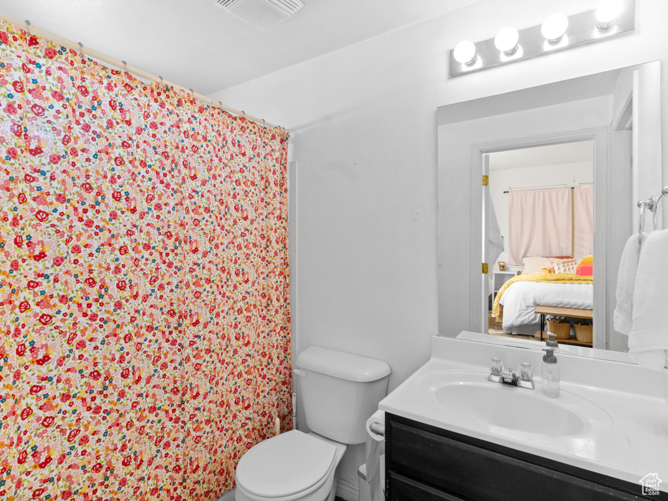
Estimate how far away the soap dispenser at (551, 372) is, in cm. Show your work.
Opposite edges: (550, 347), (550, 397)
Physical size: about 17.3 cm
Apparent size = 397 - 347 = 50 px
Focal length: about 370 px
Depth = focal length * physical size / apparent size = 370 * 17.3 / 50 = 128.0 cm
